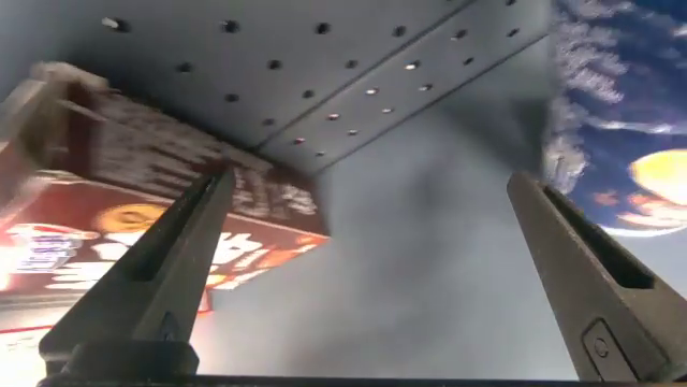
(1) How far does the camera sit from the red box near (128, 204)?
Options: 0.078 metres | 0.113 metres | 0.164 metres | 0.054 metres
Solution: 0.113 metres
(2) Please verify whether the lens is less than 0.4 metres from pixel (412, 191).
Options: Yes | No
Solution: Yes
(3) How far is pixel (27, 40) from where the picture was taken?
Options: 0.229 metres | 0.107 metres | 0.156 metres
Solution: 0.107 metres
(4) Tell me the distance from the camera to pixel (586, 303).
Options: 0.080 metres | 0.037 metres
Solution: 0.080 metres
(5) Of the two, pixel (346, 259) and pixel (531, 195), which is closest to the camera?
Options: pixel (346, 259) | pixel (531, 195)
Solution: pixel (531, 195)
